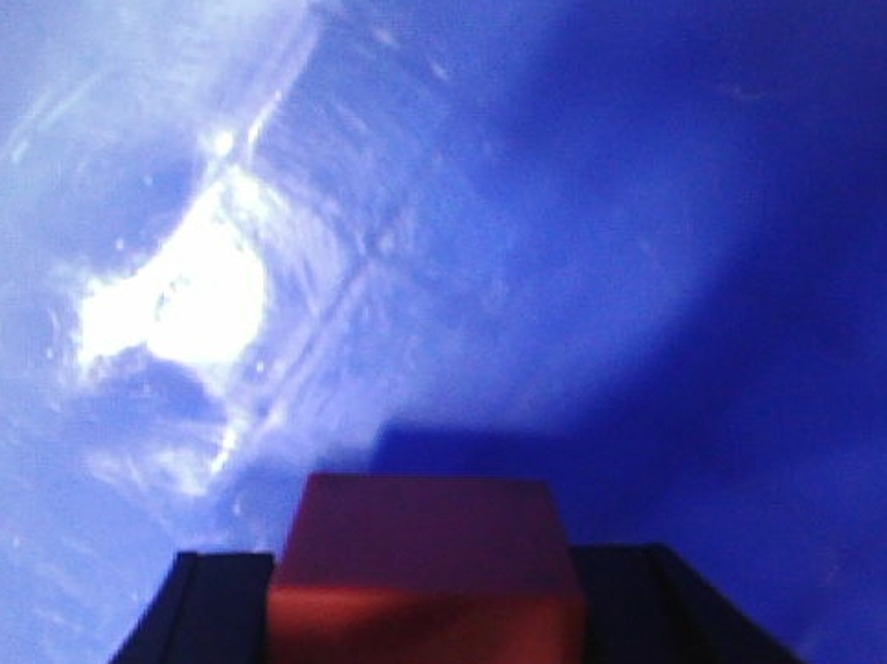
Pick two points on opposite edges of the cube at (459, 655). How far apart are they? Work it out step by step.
Actual size ≈ 3.2 cm
Edge pixels: (267, 655), (580, 655)
Apparent size = 580 - 267 = 313 px
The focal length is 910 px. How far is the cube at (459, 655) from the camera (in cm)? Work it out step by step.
Distance = focal length · actual size / apparent size = 910 · 3.2 / 313 = 9.3 cm
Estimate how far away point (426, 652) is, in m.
0.093
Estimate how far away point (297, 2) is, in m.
0.156
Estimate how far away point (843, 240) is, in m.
0.159
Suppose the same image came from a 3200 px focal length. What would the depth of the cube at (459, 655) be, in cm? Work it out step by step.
Distance = focal length · actual size / apparent size = 3200 · 3.2 / 313 = 32.7 cm
